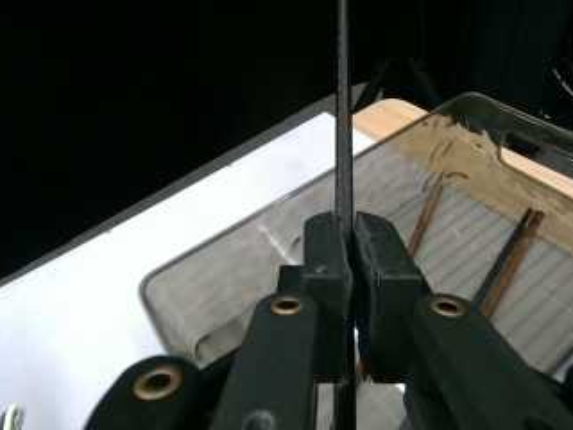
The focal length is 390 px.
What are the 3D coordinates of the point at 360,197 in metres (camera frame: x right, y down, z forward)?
(0.054, -0.012, 0.278)

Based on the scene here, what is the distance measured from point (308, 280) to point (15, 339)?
0.302m

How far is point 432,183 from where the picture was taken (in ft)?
1.054

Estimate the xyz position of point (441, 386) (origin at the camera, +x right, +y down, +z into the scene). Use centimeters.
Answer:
(2.3, 2.5, 5.6)

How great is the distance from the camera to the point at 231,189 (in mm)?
364

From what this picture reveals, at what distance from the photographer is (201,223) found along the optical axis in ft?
1.114

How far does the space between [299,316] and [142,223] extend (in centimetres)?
31.4

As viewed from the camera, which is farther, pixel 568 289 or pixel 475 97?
pixel 475 97

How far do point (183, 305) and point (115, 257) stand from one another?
125 mm

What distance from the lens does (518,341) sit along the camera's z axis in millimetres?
224

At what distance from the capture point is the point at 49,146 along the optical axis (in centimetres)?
54.9

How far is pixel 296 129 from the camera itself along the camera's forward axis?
16.16 inches

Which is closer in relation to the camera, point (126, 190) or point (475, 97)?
point (475, 97)

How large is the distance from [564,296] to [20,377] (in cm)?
36.0

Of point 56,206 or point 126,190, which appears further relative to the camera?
point 126,190

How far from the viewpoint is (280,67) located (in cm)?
76.4

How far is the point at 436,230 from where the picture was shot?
0.289 meters

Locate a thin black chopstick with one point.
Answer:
(342, 108)
